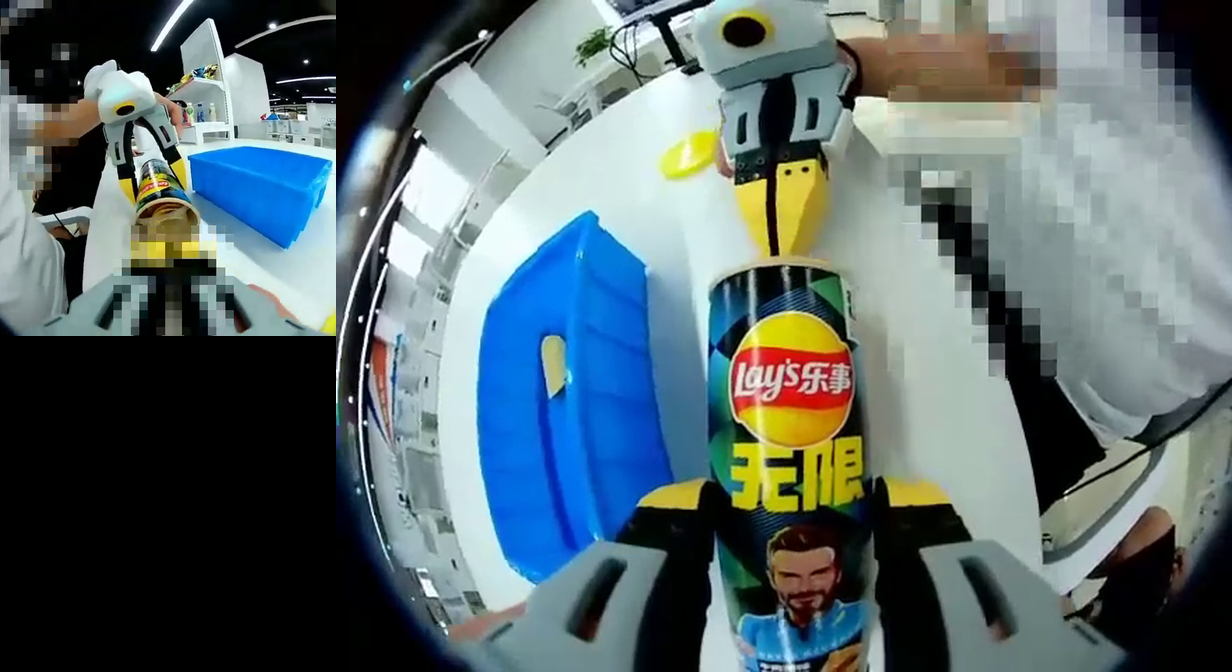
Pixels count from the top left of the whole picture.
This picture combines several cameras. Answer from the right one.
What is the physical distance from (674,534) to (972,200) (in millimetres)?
251

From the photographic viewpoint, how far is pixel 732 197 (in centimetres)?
21.1

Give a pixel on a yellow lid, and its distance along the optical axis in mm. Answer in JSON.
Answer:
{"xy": [688, 153], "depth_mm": 240}

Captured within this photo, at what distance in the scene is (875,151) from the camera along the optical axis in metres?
0.20

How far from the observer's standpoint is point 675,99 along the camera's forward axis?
1.025ft

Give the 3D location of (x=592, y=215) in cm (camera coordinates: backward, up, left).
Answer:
(-14.0, 7.8, 12.5)

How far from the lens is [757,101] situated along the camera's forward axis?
137 mm

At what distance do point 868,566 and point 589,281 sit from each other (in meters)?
0.19

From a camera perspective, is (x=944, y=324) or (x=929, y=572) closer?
(x=929, y=572)

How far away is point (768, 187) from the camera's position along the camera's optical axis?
0.454 ft

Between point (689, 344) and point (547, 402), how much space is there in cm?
16.9

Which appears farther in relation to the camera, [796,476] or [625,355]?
[625,355]

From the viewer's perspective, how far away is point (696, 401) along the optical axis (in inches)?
6.71

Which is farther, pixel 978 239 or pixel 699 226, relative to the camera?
pixel 699 226

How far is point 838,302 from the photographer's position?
10.9 centimetres

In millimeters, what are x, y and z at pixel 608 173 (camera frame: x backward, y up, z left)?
(-282, 220, 241)

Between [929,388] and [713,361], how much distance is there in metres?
0.11

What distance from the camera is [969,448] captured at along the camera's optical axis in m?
0.13

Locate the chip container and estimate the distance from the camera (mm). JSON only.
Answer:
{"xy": [787, 462], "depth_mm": 85}

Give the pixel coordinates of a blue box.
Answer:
(567, 407)
